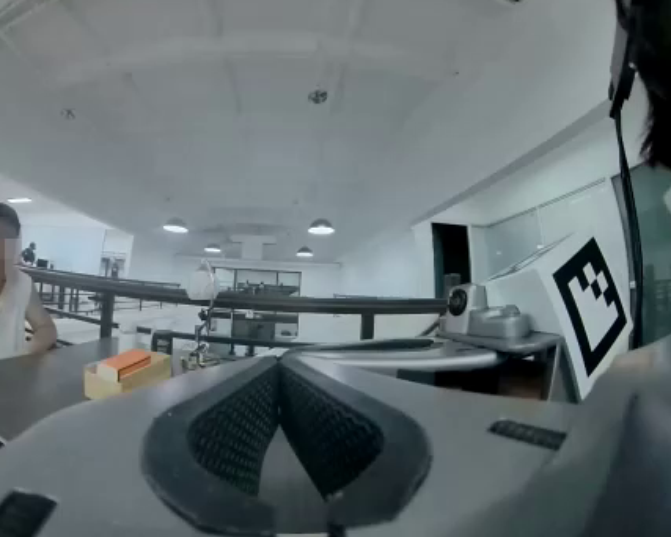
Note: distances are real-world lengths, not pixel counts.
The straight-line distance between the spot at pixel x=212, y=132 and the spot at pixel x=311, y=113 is 5 ft.
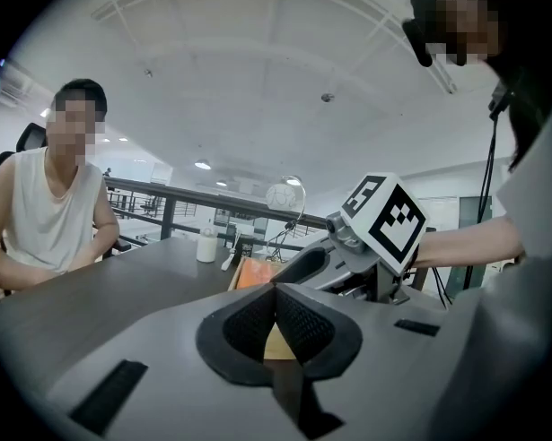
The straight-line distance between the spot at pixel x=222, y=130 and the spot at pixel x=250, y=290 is 15 ft.
